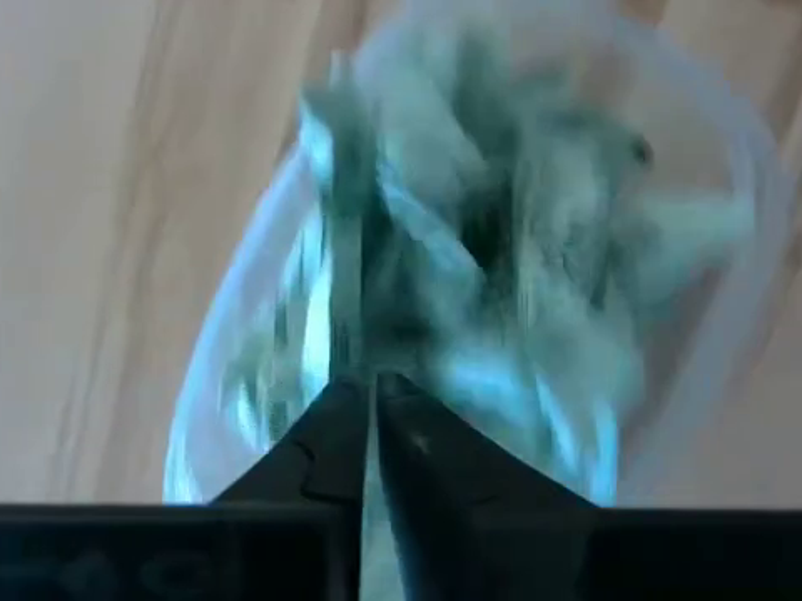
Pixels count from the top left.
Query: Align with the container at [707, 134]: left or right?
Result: right
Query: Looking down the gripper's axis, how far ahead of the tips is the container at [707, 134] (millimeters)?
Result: 59
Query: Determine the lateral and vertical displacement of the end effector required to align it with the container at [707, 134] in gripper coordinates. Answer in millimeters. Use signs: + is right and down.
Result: 95, -49
